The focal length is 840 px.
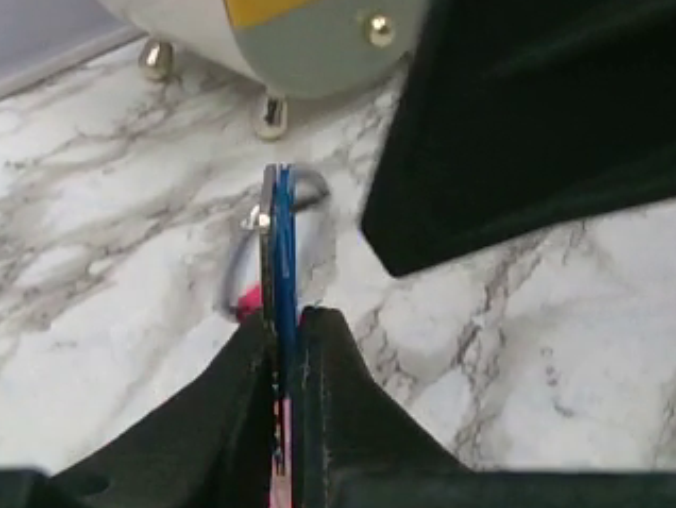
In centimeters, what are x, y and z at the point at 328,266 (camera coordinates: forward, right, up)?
(45.7, -0.5, -0.7)

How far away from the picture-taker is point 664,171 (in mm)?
106

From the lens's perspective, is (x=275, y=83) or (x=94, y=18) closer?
(x=275, y=83)

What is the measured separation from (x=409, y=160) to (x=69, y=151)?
1.550ft

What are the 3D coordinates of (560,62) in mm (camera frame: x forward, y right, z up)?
(104, 28, 24)

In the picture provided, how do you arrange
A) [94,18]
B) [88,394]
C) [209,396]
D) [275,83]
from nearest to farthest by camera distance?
1. [209,396]
2. [88,394]
3. [275,83]
4. [94,18]

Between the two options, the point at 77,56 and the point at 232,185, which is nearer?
the point at 232,185

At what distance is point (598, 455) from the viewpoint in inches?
14.22

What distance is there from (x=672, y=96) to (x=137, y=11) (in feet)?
1.653

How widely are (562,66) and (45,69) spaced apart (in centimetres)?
60.4

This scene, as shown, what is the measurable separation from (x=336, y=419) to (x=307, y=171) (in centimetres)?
43.4

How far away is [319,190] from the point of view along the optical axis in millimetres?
506

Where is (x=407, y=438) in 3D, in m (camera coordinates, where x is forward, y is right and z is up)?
(0.088, 0.007, -0.019)

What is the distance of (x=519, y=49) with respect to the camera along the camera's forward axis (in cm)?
10.5

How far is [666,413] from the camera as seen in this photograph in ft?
1.238

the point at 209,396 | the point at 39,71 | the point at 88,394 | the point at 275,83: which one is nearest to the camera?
the point at 209,396

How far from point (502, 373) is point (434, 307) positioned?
0.053m

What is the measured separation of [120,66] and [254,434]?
0.591m

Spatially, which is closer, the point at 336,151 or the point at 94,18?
the point at 336,151

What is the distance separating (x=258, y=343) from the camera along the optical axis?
123mm

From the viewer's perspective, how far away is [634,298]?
43.3 centimetres

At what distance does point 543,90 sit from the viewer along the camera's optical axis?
0.107 meters

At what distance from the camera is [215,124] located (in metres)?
0.570
